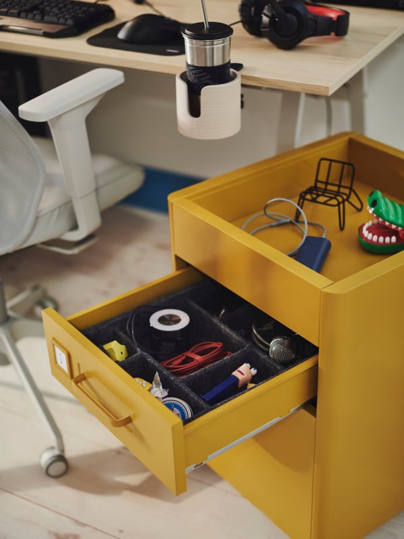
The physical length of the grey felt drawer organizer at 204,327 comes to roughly 1.3 feet.
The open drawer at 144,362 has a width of 1.1 feet.
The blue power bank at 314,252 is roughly 0.2 feet across.
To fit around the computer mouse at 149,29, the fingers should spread 0.2 feet.
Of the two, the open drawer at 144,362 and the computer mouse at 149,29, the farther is the computer mouse.
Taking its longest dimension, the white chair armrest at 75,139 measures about 1.0 feet.
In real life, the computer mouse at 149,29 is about 0.4 feet long.
